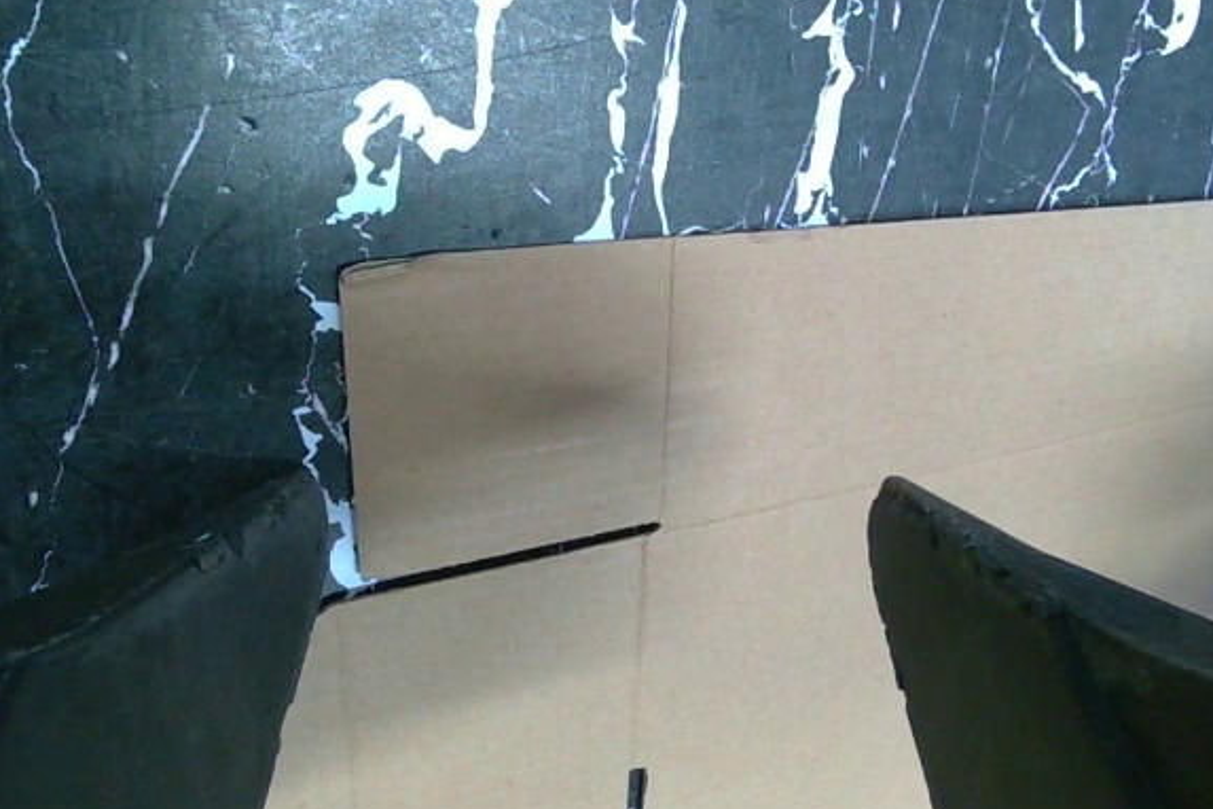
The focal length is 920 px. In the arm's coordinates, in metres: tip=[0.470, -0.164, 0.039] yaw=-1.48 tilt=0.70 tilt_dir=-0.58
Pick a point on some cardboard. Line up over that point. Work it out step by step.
Cardboard: at (1063, 363)
Going straight down, the gripper lands at: (542, 437)
Offset right in the image ≈ 0.141 m
Offset up in the image ≈ -0.007 m, after correcting for the viewing angle (in raw pixels, the point is above the landing spot)
Image right, in the arm's axes = (cos(yaw), sin(yaw)) = (cos(-1.48), sin(-1.48)) = (0.091, -0.996)
Image up, in the arm's axes = (-sin(yaw), cos(yaw)) = (0.996, 0.091)
Move = offset right × image right + offset up × image up = 0.141 × (0.091, -0.996) + (-0.007) × (0.996, 0.091) = (0.006, -0.141) m
Target = tip + move = (0.470, -0.164) + (0.006, -0.141) = (0.476, -0.305) m
Distance to move = √(0.006² + (-0.141)²) = 0.141 m
Lined up before the move (within 0.02 m)? 0.141 ≥ 0.02, so no
